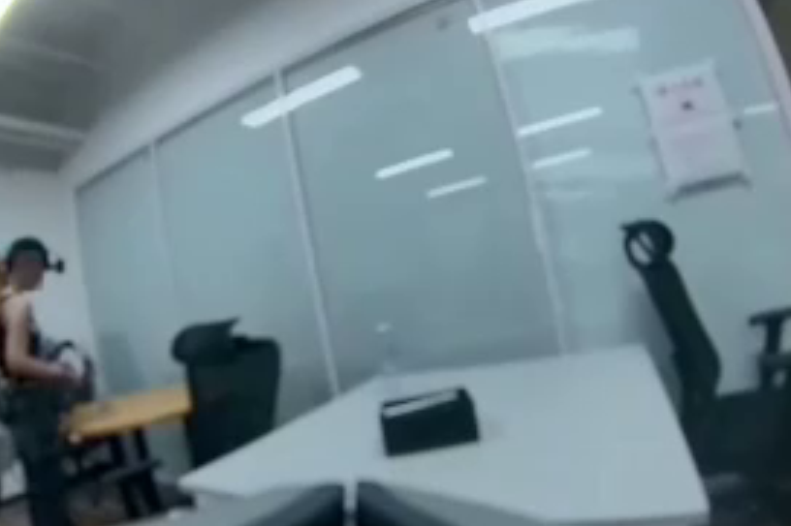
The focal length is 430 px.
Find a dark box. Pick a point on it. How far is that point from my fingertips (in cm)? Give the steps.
Where the fingertips would meet: pixel (320, 480), depth ≈ 10.7 cm
Dark box: pixel (426, 417), depth ≈ 85.4 cm
Ahead = object depth − fingertip depth = 85.4 − 10.7 = 74.7 cm
Right of the fingertips ≈ 16.7 cm
Down from the fingertips ≈ 23.5 cm
Straight-line distance = √(ahead² + right² + down²) = √(74.7² + 16.7² + 23.5²) = 80.1 cm
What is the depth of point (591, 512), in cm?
48.4
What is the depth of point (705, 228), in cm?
137.0
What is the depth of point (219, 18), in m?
2.485
